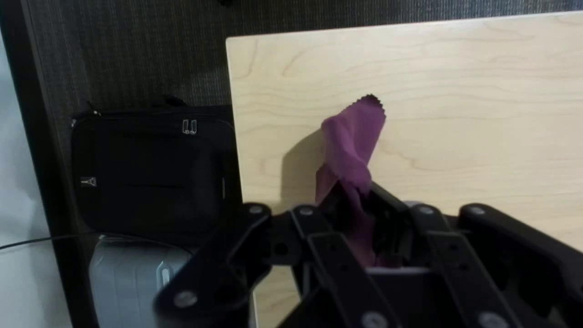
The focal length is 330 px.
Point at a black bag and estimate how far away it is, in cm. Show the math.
Location: (156, 180)
Edges: (151, 109), (160, 240)
Size in the image = √((160 - 151)² + (240 - 109)²) = 131 px
Real size ≈ 33.7 cm
Distance = focal length · real size / size in the image = 330 · 33.7 / 131 = 84.9 cm
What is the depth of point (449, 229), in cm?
11.1
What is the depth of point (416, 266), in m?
0.107
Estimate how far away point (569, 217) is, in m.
0.263
